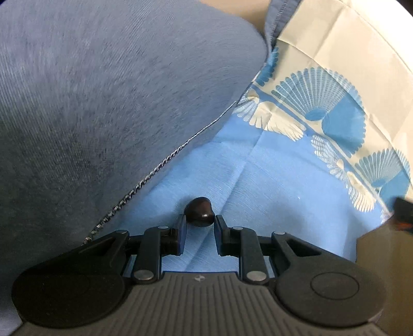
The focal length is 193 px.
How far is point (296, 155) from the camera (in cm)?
33.8
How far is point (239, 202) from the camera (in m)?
0.231
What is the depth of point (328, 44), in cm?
29.8
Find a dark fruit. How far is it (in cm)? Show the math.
Position in the image: (199, 212)
Opposite edges: (194, 199), (203, 227)
Apparent size = √((203 - 194)² + (227 - 199)²) = 29 px
Actual size ≈ 2.4 cm
Depth = focal length × actual size / apparent size = 193 × 2.4 / 29 = 16.0 cm
